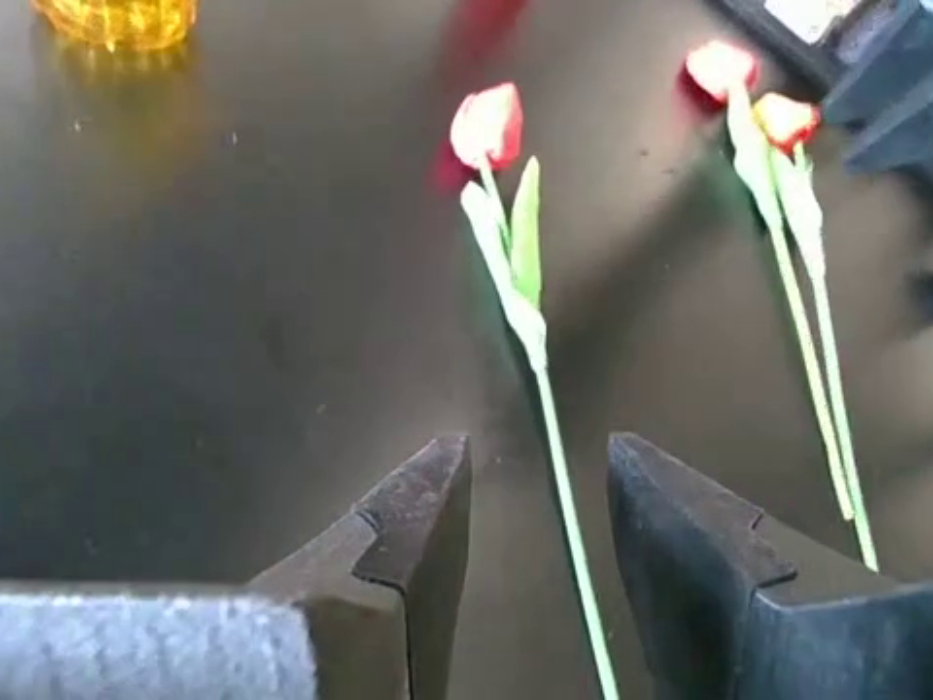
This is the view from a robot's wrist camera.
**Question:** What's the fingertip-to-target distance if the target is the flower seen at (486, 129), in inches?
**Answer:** Around 9.8 inches, I'd say.

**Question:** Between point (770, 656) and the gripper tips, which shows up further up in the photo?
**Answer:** The gripper tips are further up in the photo.

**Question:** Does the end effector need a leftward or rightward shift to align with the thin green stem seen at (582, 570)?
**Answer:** It's right for the thin green stem seen at (582, 570).

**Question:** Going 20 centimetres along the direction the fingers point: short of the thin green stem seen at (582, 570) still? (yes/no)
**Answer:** no

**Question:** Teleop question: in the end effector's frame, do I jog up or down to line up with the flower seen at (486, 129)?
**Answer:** To aim directly at the flower seen at (486, 129), the end effector must shift, in its own frame, up.

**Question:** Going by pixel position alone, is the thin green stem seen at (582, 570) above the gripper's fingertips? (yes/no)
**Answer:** No.

